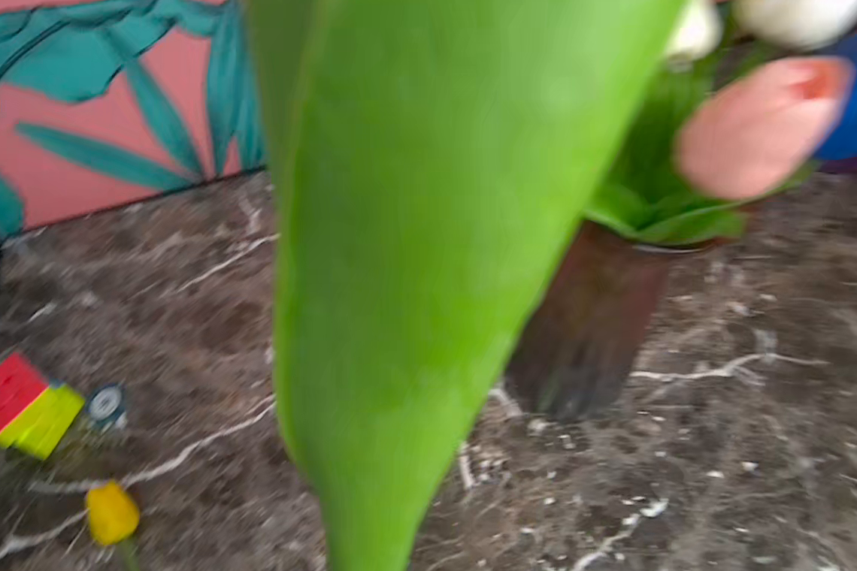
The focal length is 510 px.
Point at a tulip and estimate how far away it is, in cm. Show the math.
Pixel: (758, 128)
Endpoints: (730, 84), (805, 159)
Size in pixels = √((805 − 730)² + (159 − 84)²) = 106 px
Actual size ≈ 3.1 cm
Depth = focal length × actual size ÷ size in pixels = 510 × 3.1 ÷ 106 = 14.9 cm
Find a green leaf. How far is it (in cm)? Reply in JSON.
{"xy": [91, 153], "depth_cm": 57.0}
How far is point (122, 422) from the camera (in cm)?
46.7
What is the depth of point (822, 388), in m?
0.426
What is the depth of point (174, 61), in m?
0.522
